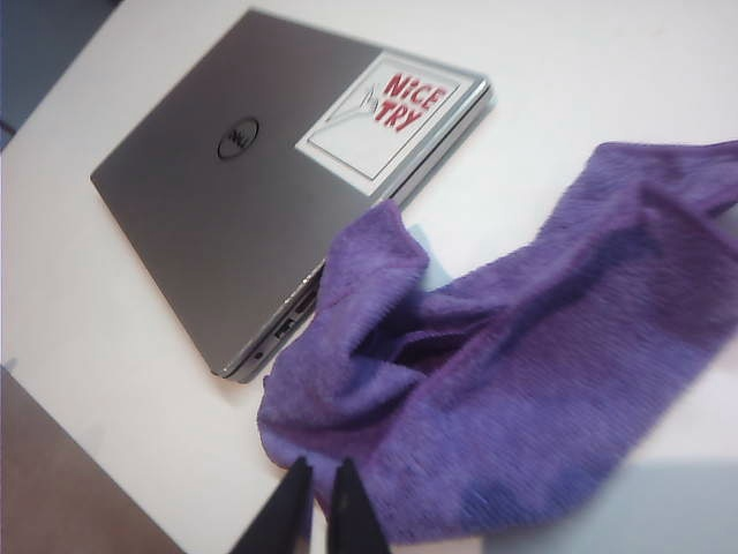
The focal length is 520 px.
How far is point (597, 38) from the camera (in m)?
0.297
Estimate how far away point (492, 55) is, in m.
0.334
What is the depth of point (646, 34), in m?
0.282
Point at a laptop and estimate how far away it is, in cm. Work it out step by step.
Position in the image: (231, 195)
Edges: (162, 289), (375, 45)
Size in the image = √((375 − 162)² + (289 − 45)²) = 324 px
Physical size ≈ 22.3 cm
Distance from the camera = focal length × physical size / size in the image = 520 × 22.3 / 324 = 35.8 cm
